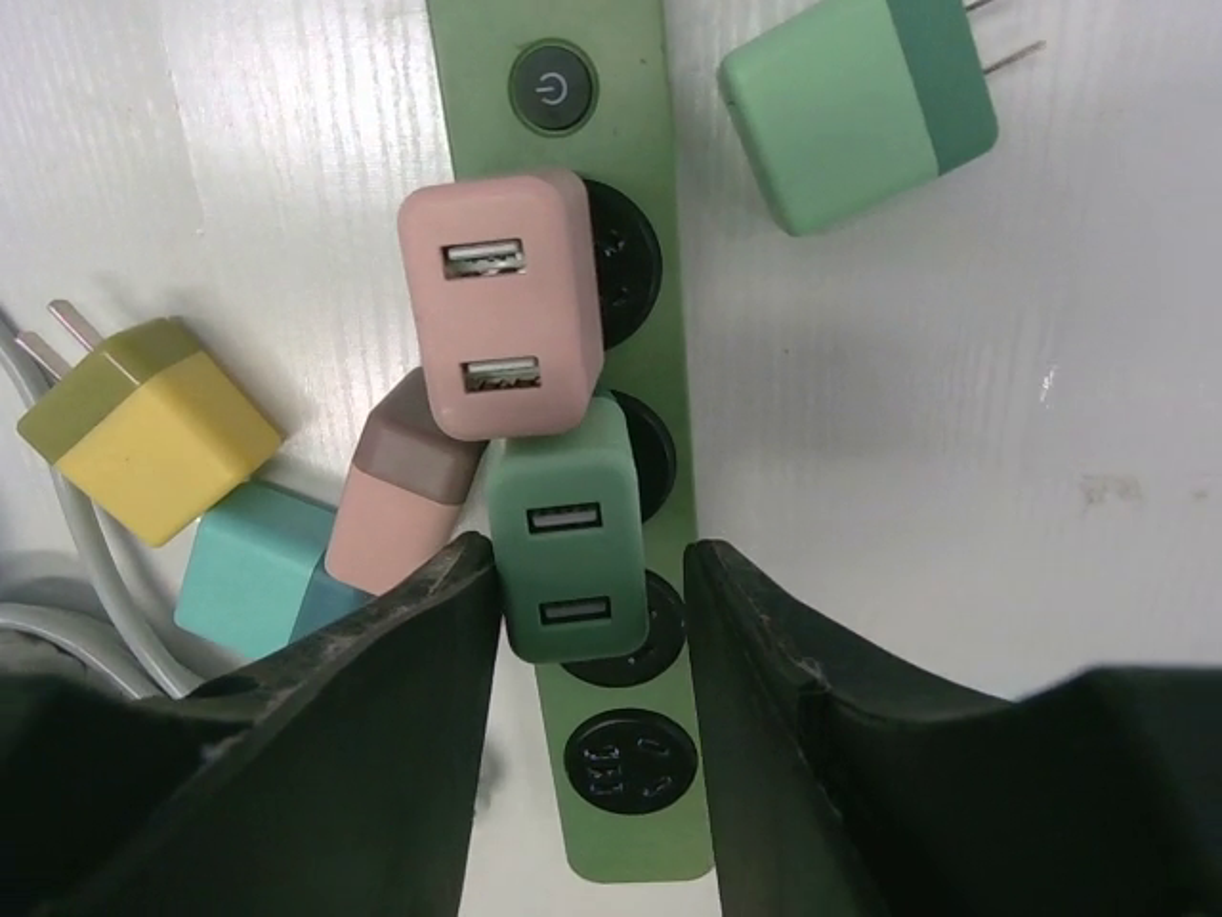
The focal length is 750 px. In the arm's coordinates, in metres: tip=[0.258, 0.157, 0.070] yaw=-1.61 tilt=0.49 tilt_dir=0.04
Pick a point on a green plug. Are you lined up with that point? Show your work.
Green plug: at (564, 526)
Where the gripper would land: (593, 546)
Offset right in the picture: about -0.004 m
Offset up in the picture: about 0.014 m
Picture right, in the arm's axes = (cos(yaw), sin(yaw)) = (cos(-1.61), sin(-1.61)) = (-0.039, -0.999)
Picture up, in the arm's axes = (-sin(yaw), cos(yaw)) = (0.999, -0.039)
Move = offset right * picture right + offset up * picture up = -0.004 * (-0.039, -0.999) + 0.014 * (0.999, -0.039) = (0.014, 0.003) m
New position = tip + move = (0.258, 0.157) + (0.014, 0.003) = (0.272, 0.160) m
Distance to move = sqrt(0.014^2 + 0.003^2) = 0.014 m
Lined up (within 0.02 m)? 0.014 < 0.02, so yes
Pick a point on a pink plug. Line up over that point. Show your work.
Pink plug: at (501, 306)
Where the gripper would land: (593, 546)
Offset right in the picture: about -0.013 m
Offset up in the picture: about 0.052 m
Picture right, in the arm's axes = (cos(yaw), sin(yaw)) = (cos(-1.61), sin(-1.61)) = (-0.039, -0.999)
Picture up, in the arm's axes = (-sin(yaw), cos(yaw)) = (0.999, -0.039)
Move = offset right * picture right + offset up * picture up = -0.013 * (-0.039, -0.999) + 0.052 * (0.999, -0.039) = (0.052, 0.011) m
New position = tip + move = (0.258, 0.157) + (0.052, 0.011) = (0.310, 0.168) m
Distance to move = sqrt(0.052^2 + 0.011^2) = 0.053 m
Lined up to begin with (within 0.02 m)? 0.053 >= 0.02, so no
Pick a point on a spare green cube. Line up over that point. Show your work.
Spare green cube: at (850, 106)
Where the gripper would land: (593, 546)
Offset right in the picture: about 0.049 m
Offset up in the picture: about 0.083 m
Picture right, in the arm's axes = (cos(yaw), sin(yaw)) = (cos(-1.61), sin(-1.61)) = (-0.039, -0.999)
Picture up, in the arm's axes = (-sin(yaw), cos(yaw)) = (0.999, -0.039)
Move = offset right * picture right + offset up * picture up = 0.049 * (-0.039, -0.999) + 0.083 * (0.999, -0.039) = (0.081, -0.052) m
New position = tip + move = (0.258, 0.157) + (0.081, -0.052) = (0.339, 0.105) m
Distance to move = sqrt(0.081^2 + (-0.052)^2) = 0.096 m
Lined up to begin with (within 0.02 m)? 0.096 >= 0.02, so no
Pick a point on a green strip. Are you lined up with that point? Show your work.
Green strip: at (640, 144)
Where the gripper would land: (593, 546)
Offset right in the picture: about 0.007 m
Offset up in the picture: about 0.075 m
Picture right, in the arm's axes = (cos(yaw), sin(yaw)) = (cos(-1.61), sin(-1.61)) = (-0.039, -0.999)
Picture up, in the arm's axes = (-sin(yaw), cos(yaw)) = (0.999, -0.039)
Move = offset right * picture right + offset up * picture up = 0.007 * (-0.039, -0.999) + 0.075 * (0.999, -0.039) = (0.075, -0.010) m
New position = tip + move = (0.258, 0.157) + (0.075, -0.010) = (0.333, 0.147) m
Distance to move = sqrt(0.075^2 + (-0.010)^2) = 0.076 m
Lined up (within 0.02 m)? 0.076 >= 0.02, so no
